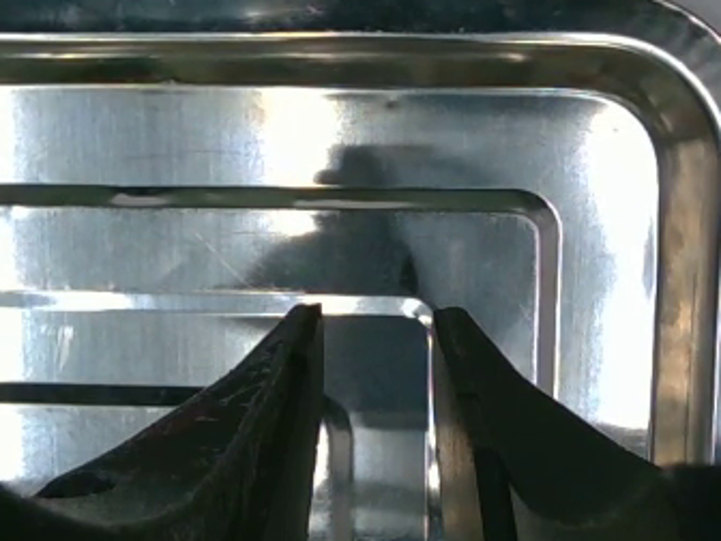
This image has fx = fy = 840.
A straight line from the surface at (621, 110) to the surface at (239, 527) would be 5.1in long.
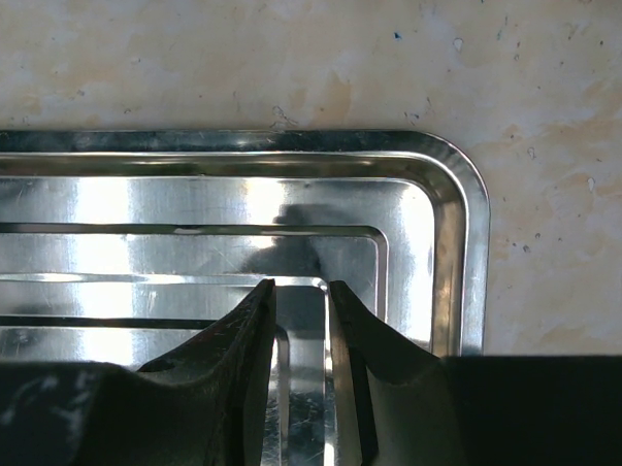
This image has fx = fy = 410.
A straight line from the surface at (123, 154) to the surface at (317, 224) would be 3.5in long.
